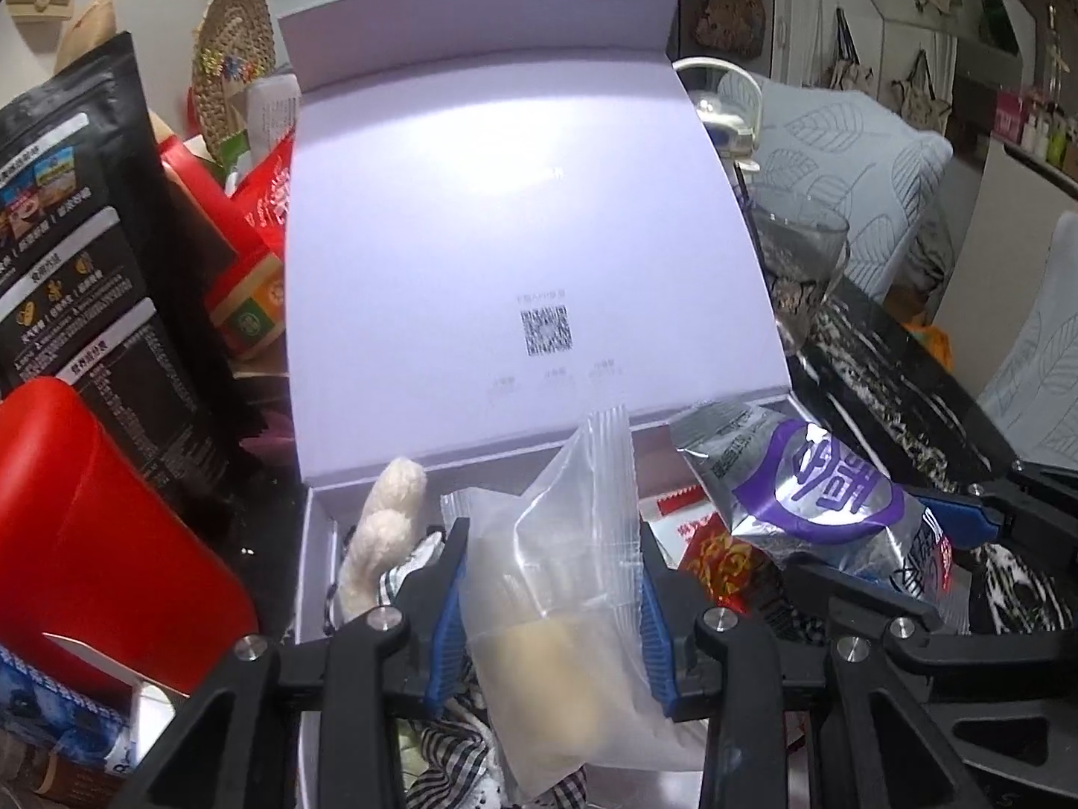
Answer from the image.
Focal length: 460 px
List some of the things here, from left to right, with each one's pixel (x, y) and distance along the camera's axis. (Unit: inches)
red snack packet: [263, 196]; 10.9 in
plush toy: [385, 535]; 4.7 in
grey leaf-patterned chair: [844, 150]; 16.7 in

